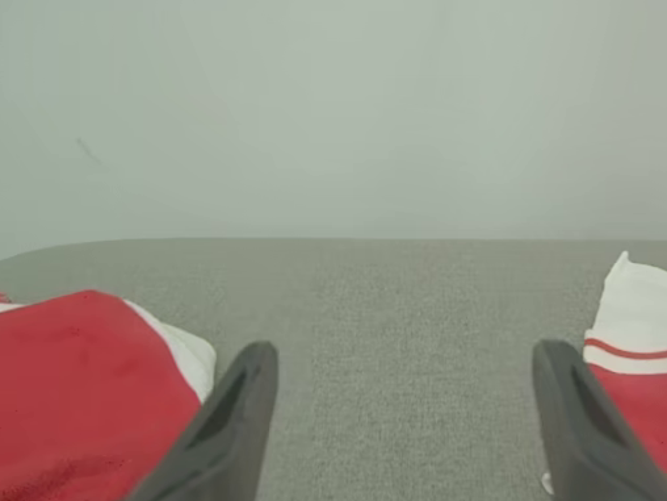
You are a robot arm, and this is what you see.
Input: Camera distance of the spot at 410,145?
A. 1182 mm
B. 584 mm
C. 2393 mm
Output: B. 584 mm
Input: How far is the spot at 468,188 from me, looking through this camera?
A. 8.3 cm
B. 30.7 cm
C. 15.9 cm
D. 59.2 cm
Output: D. 59.2 cm
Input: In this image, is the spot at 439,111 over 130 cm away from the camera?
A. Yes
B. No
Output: B. No
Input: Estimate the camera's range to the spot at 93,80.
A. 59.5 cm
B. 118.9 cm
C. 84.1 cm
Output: A. 59.5 cm
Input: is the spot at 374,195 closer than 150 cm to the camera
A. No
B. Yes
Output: B. Yes
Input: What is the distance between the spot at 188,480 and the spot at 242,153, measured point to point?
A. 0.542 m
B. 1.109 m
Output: A. 0.542 m
